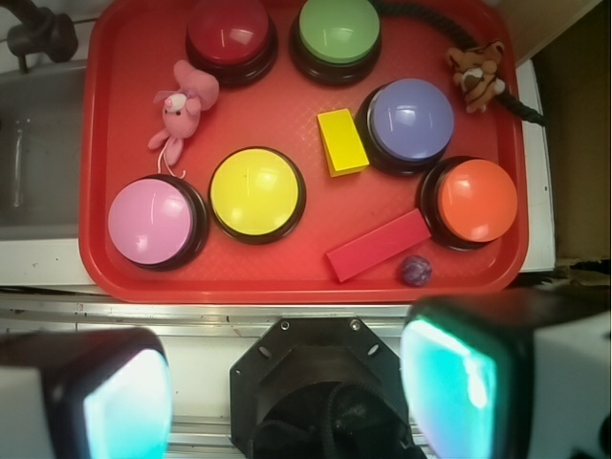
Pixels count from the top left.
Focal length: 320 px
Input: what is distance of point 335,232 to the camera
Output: 30.9 cm.
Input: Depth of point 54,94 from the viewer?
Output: 31.8 cm.
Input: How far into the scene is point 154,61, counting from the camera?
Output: 31.5 cm.
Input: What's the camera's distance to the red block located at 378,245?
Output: 29.5 cm.
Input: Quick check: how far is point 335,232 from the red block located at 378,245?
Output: 4.3 cm.
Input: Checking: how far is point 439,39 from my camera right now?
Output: 32.1 cm.
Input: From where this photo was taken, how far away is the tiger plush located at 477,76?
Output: 29.3 cm.
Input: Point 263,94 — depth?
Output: 31.3 cm.
